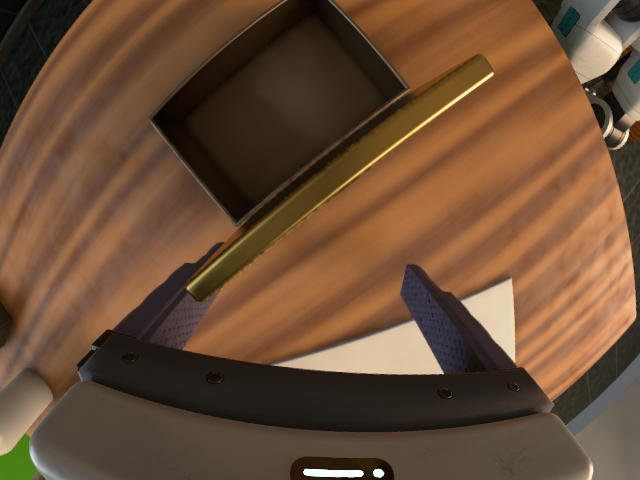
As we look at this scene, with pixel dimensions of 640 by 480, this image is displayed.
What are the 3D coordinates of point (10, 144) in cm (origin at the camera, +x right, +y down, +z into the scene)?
(-33.0, -10.2, 19.2)

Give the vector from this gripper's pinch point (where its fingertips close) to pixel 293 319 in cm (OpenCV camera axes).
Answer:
(-2.1, 4.4, 3.6)

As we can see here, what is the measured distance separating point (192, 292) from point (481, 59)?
105 mm

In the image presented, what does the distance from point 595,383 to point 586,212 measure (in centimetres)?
227.6

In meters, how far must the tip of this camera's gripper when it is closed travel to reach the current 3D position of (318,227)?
0.033

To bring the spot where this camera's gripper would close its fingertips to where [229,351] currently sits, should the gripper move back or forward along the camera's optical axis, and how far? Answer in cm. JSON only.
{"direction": "forward", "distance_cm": 4.6}

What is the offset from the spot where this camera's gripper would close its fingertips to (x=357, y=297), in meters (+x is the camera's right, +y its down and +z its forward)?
(0.031, 0.025, 0.030)

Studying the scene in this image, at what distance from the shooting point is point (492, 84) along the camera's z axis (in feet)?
0.618

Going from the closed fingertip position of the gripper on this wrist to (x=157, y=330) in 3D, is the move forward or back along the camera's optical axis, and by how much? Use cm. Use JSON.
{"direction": "back", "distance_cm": 11.2}

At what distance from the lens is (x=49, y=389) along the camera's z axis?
11.19 inches

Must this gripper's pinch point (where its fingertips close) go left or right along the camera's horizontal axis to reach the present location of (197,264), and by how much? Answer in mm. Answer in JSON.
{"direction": "left", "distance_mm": 65}

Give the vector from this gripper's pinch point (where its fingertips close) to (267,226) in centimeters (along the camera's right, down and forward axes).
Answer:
(-1.2, -2.4, -12.9)

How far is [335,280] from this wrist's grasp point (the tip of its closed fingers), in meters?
0.031

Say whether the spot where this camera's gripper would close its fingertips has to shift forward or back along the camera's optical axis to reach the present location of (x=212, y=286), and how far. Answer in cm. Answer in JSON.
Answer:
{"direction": "back", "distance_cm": 12.5}

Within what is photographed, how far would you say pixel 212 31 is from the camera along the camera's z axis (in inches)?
7.00

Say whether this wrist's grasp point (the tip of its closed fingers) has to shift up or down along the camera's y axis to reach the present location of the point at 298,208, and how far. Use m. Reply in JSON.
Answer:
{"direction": "up", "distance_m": 0.029}

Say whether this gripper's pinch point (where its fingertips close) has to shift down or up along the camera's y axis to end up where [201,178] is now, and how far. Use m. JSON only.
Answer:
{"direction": "up", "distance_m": 0.057}

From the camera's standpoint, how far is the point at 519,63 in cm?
18.2

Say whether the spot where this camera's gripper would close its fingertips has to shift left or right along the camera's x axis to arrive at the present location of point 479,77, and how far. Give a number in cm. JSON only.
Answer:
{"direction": "right", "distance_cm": 4.4}
